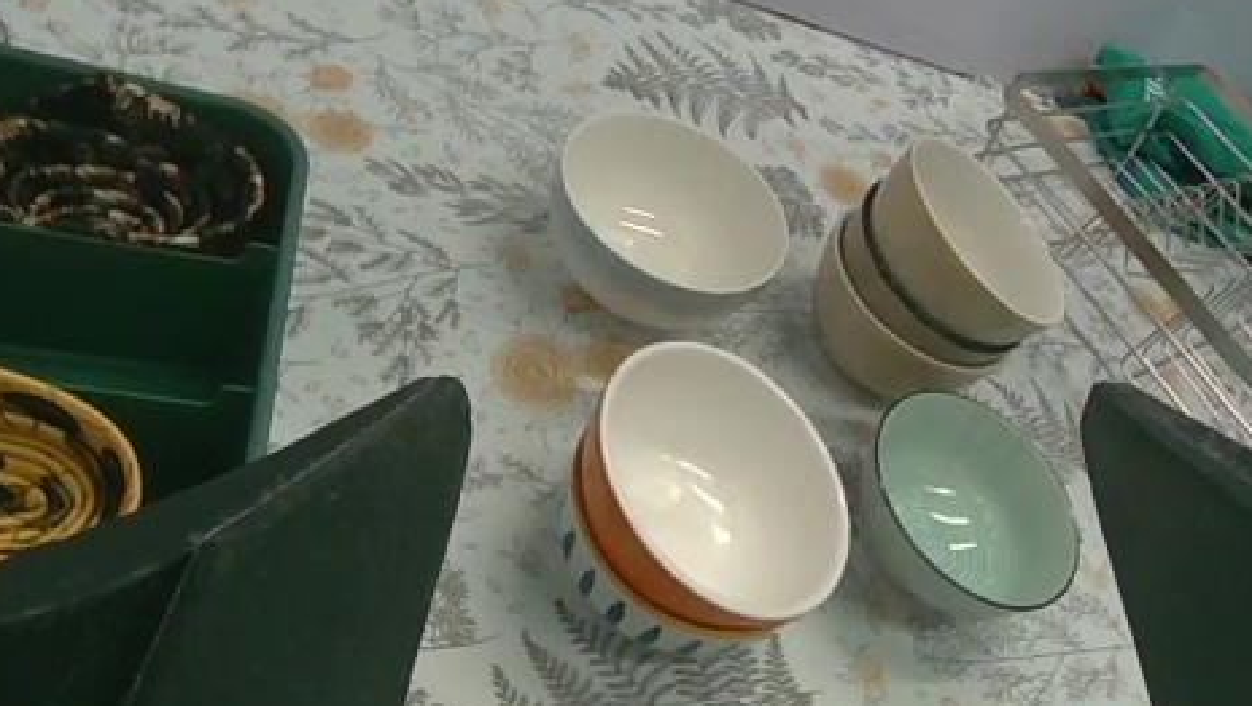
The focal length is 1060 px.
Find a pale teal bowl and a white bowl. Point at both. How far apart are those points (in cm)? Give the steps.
Pale teal bowl: pixel (962, 505), depth ≈ 51.6 cm
White bowl: pixel (671, 230), depth ≈ 54.8 cm
Offset across the image ≈ 19.9 cm
Depth offset = 54.8 − 51.6 = 3.2 cm
Straight-line distance = √(offset across the image² + depth offset²) = √(19.9² + 3.2²) = 20.2 cm
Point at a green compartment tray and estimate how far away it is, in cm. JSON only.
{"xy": [168, 338], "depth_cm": 38.1}
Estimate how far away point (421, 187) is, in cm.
51.7
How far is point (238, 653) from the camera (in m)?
0.09
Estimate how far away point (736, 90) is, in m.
0.71
